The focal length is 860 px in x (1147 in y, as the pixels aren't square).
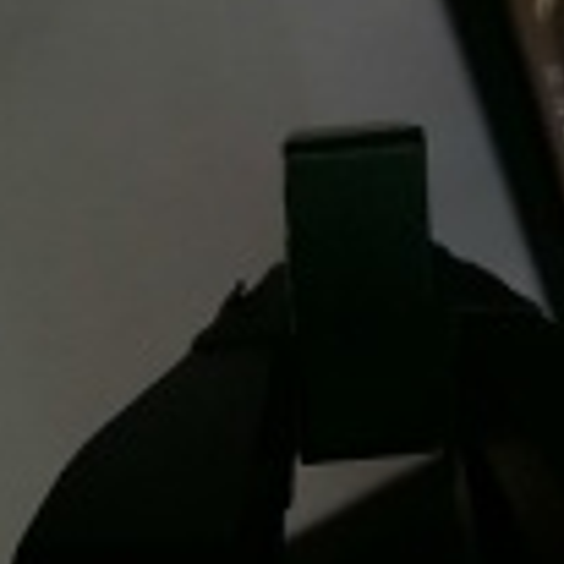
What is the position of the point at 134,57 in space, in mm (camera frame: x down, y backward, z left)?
(-42, -215, 37)

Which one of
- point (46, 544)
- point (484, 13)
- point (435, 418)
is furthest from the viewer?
point (484, 13)

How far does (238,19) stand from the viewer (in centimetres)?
21.1

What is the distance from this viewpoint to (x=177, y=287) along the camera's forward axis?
8.76 inches

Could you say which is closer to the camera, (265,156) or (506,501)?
(506,501)

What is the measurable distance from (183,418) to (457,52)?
13.4cm

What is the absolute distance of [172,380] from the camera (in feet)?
0.342

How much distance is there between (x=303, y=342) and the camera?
0.100m

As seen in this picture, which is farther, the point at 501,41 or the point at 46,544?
the point at 501,41

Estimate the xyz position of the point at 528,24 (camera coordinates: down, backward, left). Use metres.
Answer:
(-0.045, -0.196, -0.058)

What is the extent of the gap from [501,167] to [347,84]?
0.041 metres

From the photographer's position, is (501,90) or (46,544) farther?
(501,90)

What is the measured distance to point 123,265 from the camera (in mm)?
223

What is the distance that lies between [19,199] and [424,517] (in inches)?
4.80

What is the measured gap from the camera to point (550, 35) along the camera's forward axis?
0.196 metres

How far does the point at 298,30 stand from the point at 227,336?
0.356 feet

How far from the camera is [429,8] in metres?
0.205

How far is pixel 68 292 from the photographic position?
226mm

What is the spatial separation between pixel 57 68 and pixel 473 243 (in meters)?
0.110

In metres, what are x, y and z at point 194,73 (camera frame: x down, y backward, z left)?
(-0.039, -0.214, 0.022)

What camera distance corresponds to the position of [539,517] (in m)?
0.089

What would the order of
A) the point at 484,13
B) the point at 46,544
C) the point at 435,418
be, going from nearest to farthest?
the point at 46,544 → the point at 435,418 → the point at 484,13
